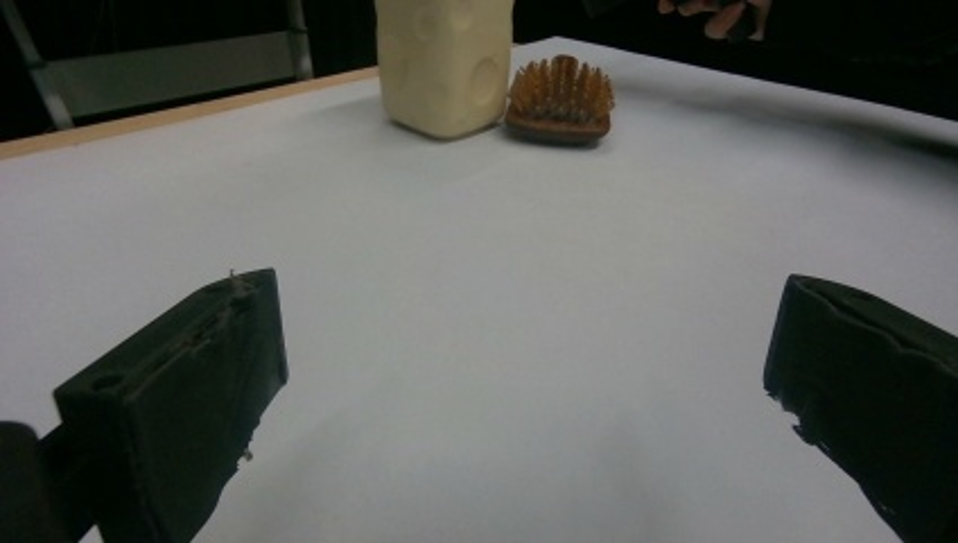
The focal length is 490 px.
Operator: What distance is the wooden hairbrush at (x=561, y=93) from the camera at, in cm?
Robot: about 38.8 cm
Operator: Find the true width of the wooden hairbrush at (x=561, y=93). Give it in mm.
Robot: about 78 mm
